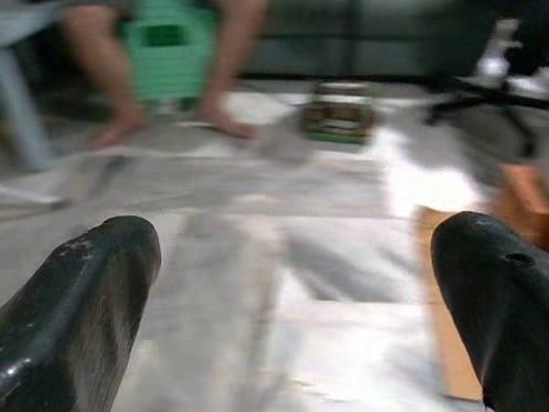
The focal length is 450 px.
As seen in the photo, which lies farther from the camera: the spot at 100,239 or the spot at 392,284? Reply in plain English.
Between the spot at 100,239 and the spot at 392,284, the one lying at greater depth is the spot at 392,284.

What is the Euclidean distance between the spot at 100,271 and the spot at 307,382? Reply in plain English.
The distance separating the spot at 100,271 and the spot at 307,382 is roughly 33.8 in.

hey which is further back, the spot at 307,382 or the spot at 100,271
Reply in plain English.
Looking at the spot at 307,382 and the spot at 100,271, the one further back is the spot at 307,382.

